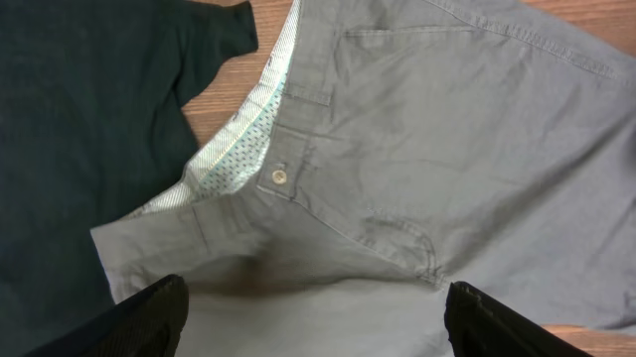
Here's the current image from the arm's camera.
1. Which side of centre would the grey cloth at <451, 152> appear on in a copy of this photo wrongly mirrored left-to-right twice, right or left?
right
2. If the wrist camera were remounted upside down, on which side of the button at <279, 177> would the gripper show up in its photos, left or right?
left
